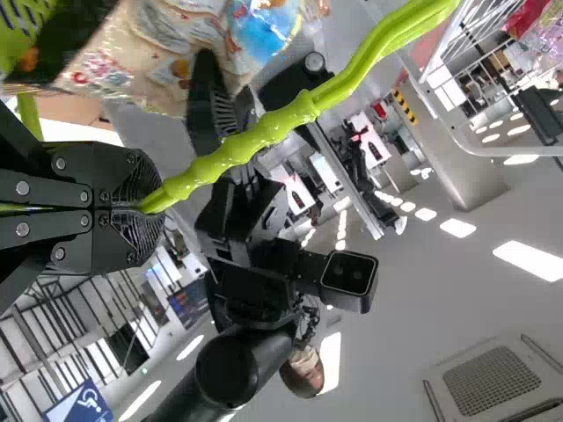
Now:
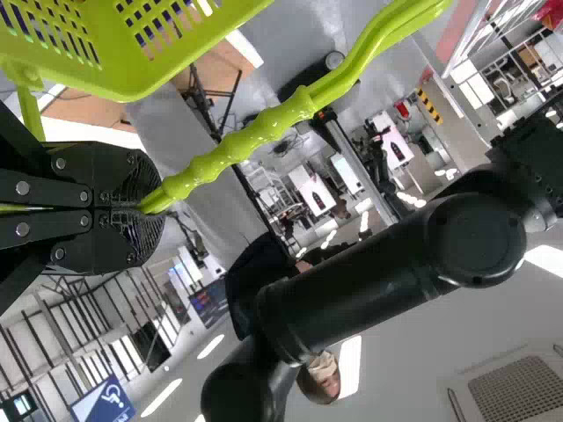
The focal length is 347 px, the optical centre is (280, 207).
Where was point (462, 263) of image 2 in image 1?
moved
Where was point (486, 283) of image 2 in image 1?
moved
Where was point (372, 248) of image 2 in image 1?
moved
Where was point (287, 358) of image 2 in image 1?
moved
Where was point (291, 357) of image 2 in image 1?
moved
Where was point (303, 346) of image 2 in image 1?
moved
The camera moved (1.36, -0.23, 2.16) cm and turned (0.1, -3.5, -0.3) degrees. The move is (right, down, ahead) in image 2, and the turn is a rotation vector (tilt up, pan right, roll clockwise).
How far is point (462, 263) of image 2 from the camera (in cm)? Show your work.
Match in image 1: it moved, so can't triangulate
Depth by eye ≈ 27.2 cm
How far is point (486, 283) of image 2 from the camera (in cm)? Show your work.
Match in image 1: it moved, so can't triangulate
Depth by eye ≈ 27.1 cm
